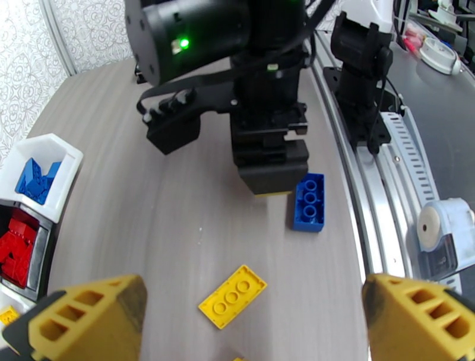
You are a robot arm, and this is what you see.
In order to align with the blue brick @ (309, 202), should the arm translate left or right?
Right
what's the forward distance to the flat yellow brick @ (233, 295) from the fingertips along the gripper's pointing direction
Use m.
About 0.081 meters
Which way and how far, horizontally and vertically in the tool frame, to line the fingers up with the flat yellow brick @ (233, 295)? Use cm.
1.8 centimeters left / 12.1 centimeters down
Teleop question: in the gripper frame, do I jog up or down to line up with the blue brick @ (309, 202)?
Down
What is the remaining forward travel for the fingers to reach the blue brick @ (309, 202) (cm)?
About 15.7 centimeters
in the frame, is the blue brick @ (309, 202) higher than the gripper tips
Yes
